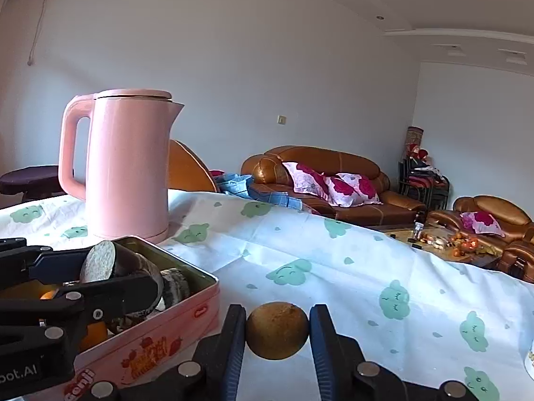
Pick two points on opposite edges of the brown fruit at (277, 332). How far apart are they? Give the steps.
Physical size ~ 2.5 cm
Edges: (277, 301), (277, 360)
Size in pixels = 360 - 301 = 59 px
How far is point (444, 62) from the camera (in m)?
3.432
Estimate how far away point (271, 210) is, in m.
0.473
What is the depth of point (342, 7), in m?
2.722
